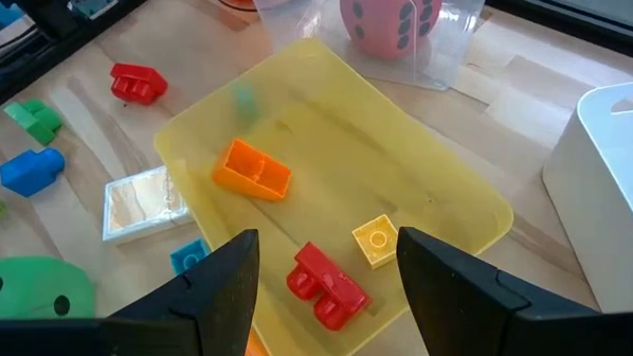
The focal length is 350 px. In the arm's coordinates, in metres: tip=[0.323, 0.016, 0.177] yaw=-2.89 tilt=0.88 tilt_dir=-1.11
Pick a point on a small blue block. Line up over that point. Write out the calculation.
Small blue block: at (28, 173)
Spot straight below the gripper: (374, 323)
Error right in the picture ≈ -0.361 m
Error up in the picture ≈ 0.160 m
Picture right, in the arm's axes = (cos(yaw), sin(yaw)) = (cos(-2.89), sin(-2.89)) = (-0.969, -0.249)
Picture up, in the arm's axes = (-sin(yaw), cos(yaw)) = (0.249, -0.969)
Move = error right × picture right + error up × picture up = -0.361 × (-0.969, -0.249) + 0.160 × (0.249, -0.969) = (0.390, -0.065) m
Goal = tip + move = (0.323, 0.016) + (0.390, -0.065) = (0.713, -0.049) m
Distance to move = √(0.390² + (-0.065)²) = 0.395 m
Lined up before the move (within 0.02 m)? 0.395 ≥ 0.02, so no
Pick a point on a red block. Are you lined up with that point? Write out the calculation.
Red block: at (318, 277)
Spot straight below the gripper: (374, 323)
Error right in the picture ≈ -0.038 m
Error up in the picture ≈ 0.030 m
Picture right, in the arm's axes = (cos(yaw), sin(yaw)) = (cos(-2.89), sin(-2.89)) = (-0.969, -0.249)
Picture up, in the arm's axes = (-sin(yaw), cos(yaw)) = (0.249, -0.969)
Move = error right × picture right + error up × picture up = -0.038 × (-0.969, -0.249) + 0.030 × (0.249, -0.969) = (0.044, -0.020) m
Goal = tip + move = (0.323, 0.016) + (0.044, -0.020) = (0.367, -0.004) m
Distance to move = √(0.044² + (-0.020)²) = 0.048 m
Lined up (within 0.02 m)? 0.048 ≥ 0.02, so no
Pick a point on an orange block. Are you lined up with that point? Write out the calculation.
Orange block: at (249, 173)
Spot straight below the gripper: (374, 323)
Error right in the picture ≈ -0.099 m
Error up in the picture ≈ 0.128 m
Picture right, in the arm's axes = (cos(yaw), sin(yaw)) = (cos(-2.89), sin(-2.89)) = (-0.969, -0.249)
Picture up, in the arm's axes = (-sin(yaw), cos(yaw)) = (0.249, -0.969)
Move = error right × picture right + error up × picture up = -0.099 × (-0.969, -0.249) + 0.128 × (0.249, -0.969) = (0.128, -0.099) m
Goal = tip + move = (0.323, 0.016) + (0.128, -0.099) = (0.451, -0.083) m
Distance to move = √(0.128² + (-0.099)²) = 0.162 m
Lined up (within 0.02 m)? 0.162 ≥ 0.02, so no
